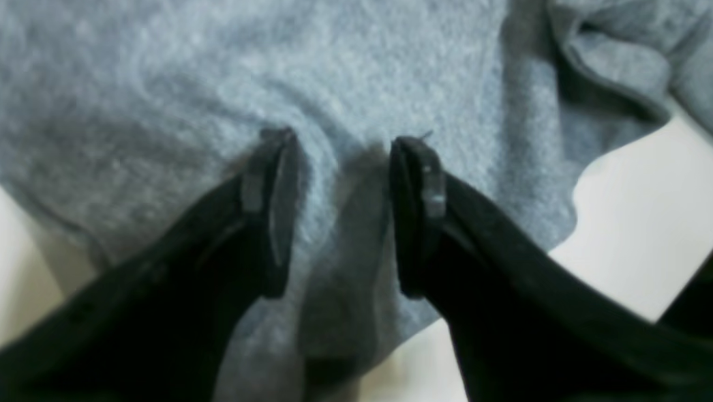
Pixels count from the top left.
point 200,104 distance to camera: 10 cm
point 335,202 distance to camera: 12 cm
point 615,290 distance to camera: 18 cm
